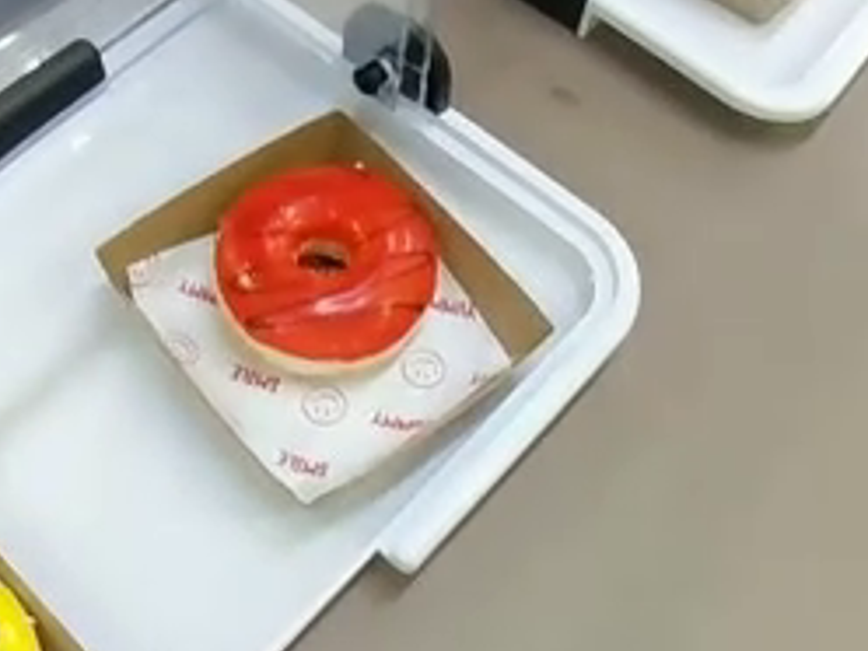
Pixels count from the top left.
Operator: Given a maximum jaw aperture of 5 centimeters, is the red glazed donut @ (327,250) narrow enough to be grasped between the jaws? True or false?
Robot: false
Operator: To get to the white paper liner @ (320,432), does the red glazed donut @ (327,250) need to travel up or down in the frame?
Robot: down
